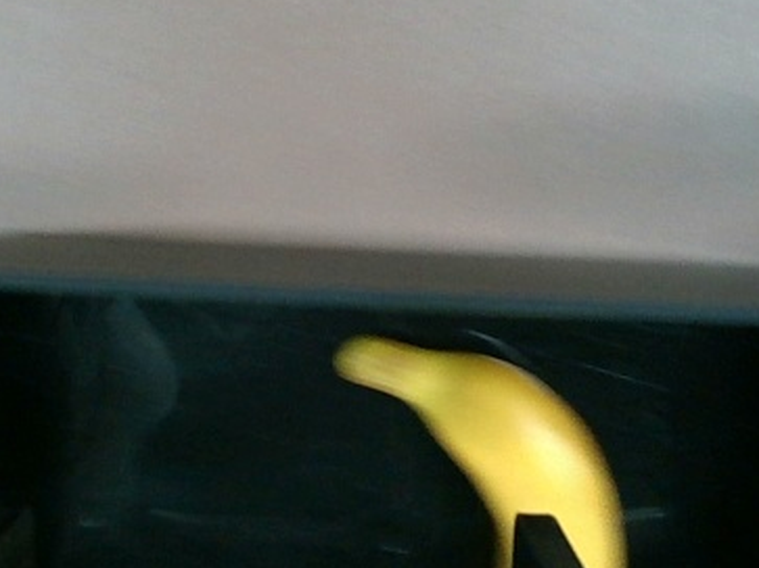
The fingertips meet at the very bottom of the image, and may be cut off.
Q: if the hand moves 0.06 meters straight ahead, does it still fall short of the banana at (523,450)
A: Yep
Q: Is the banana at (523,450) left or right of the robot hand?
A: right
